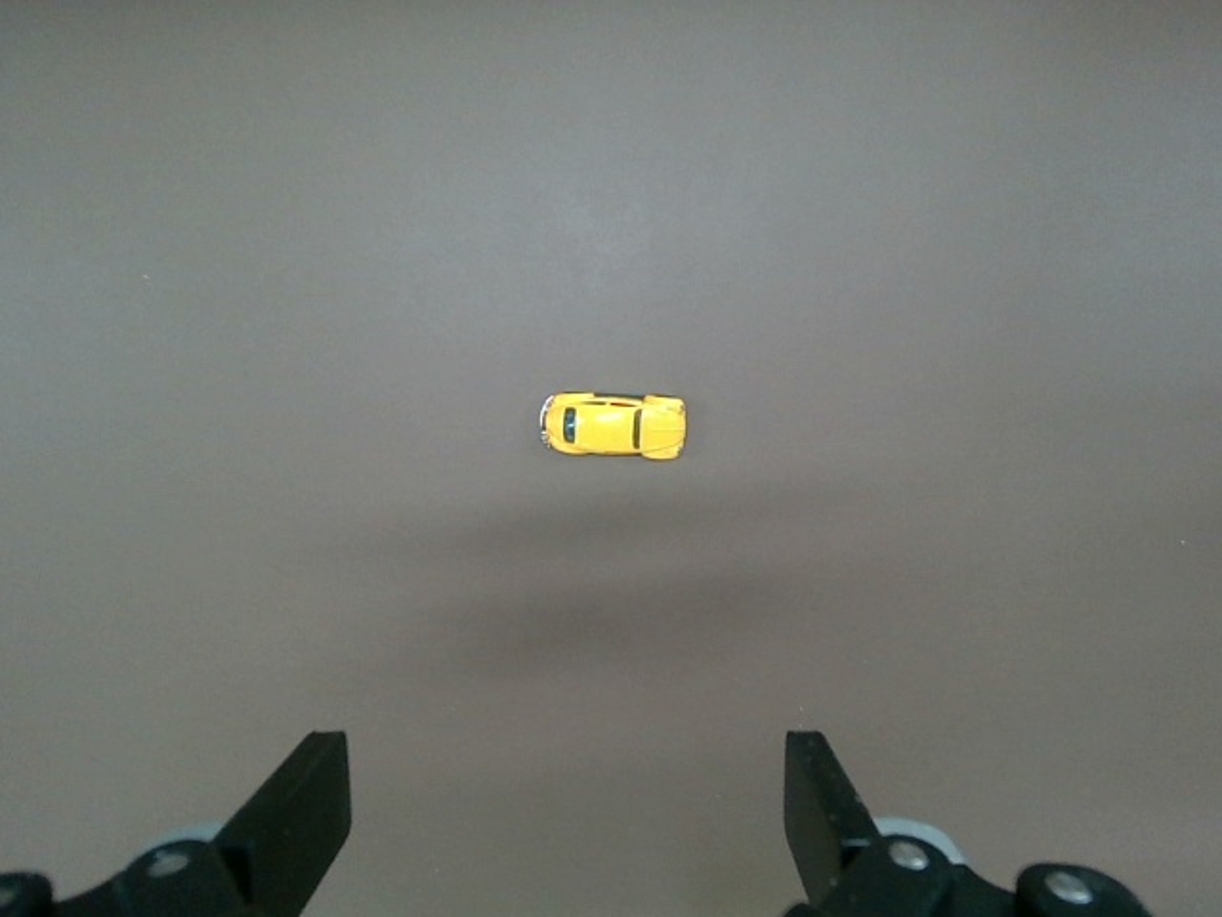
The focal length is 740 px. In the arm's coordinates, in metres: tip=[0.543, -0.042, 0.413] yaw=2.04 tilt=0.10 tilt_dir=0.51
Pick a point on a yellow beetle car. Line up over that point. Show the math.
Yellow beetle car: pixel (579, 421)
Going straight down, the gripper lands at: (600, 451)
Gap right in the image ≈ -0.015 m
Gap up in the image ≈ 0.023 m
Image right, in the arm's axes = (cos(yaw), sin(yaw)) = (cos(2.04), sin(2.04)) = (-0.452, 0.892)
Image up, in the arm's axes = (-sin(yaw), cos(yaw)) = (-0.892, -0.452)
Move = gap right × image right + gap up × image up = -0.015 × (-0.452, 0.892) + 0.023 × (-0.892, -0.452) = (-0.014, -0.024) m
Goal = tip + move = (0.543, -0.042) + (-0.014, -0.024) = (0.529, -0.066) m
Length of the move = √((-0.014)² + (-0.024)²) = 0.028 m
Lined up before moving (within 0.02 m)? 0.028 ≥ 0.02, so no
